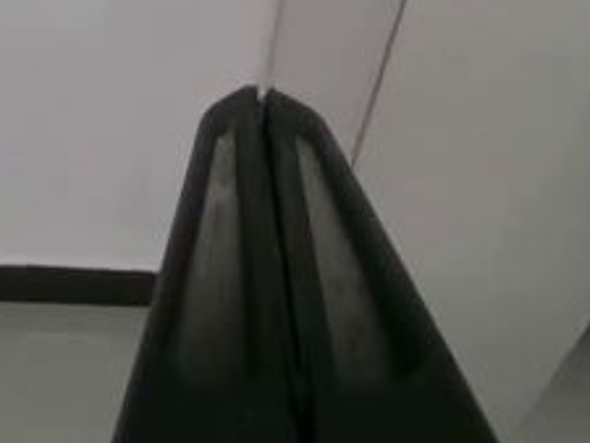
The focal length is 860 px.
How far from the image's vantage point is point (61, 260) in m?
1.07

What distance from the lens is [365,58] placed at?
53.5 centimetres

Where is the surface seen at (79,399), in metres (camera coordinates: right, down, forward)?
(-0.269, 0.220, 1.053)

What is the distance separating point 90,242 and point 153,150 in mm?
175

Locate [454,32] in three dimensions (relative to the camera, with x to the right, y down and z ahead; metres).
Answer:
(0.090, -0.109, 0.499)

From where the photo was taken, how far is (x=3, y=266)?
105.9cm

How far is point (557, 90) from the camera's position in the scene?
55.2 cm

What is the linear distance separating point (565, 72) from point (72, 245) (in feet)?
2.25

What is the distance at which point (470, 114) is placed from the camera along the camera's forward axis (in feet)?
1.82

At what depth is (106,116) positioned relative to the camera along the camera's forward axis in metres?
0.90

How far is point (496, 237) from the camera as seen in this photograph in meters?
0.66

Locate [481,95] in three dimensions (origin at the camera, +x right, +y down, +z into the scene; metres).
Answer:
(0.113, -0.079, 0.543)

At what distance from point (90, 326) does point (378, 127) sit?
68.1 cm

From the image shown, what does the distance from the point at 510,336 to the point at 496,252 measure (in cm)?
13.4

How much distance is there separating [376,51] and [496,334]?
348mm

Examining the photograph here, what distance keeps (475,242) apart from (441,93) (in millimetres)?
164

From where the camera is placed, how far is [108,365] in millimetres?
1082

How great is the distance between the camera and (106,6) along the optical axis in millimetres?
798
